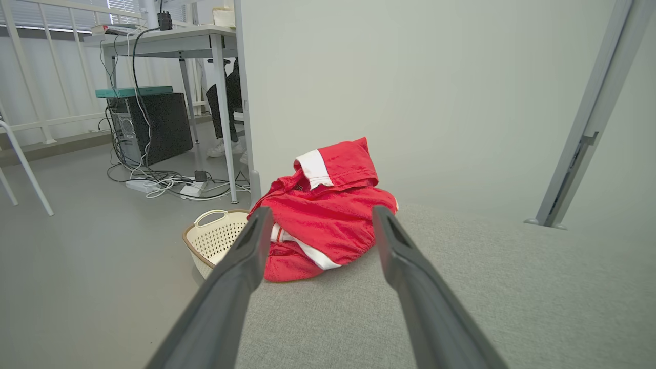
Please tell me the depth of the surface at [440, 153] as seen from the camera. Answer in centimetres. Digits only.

75.0

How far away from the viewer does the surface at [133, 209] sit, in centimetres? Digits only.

121.3

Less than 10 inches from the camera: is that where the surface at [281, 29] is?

no

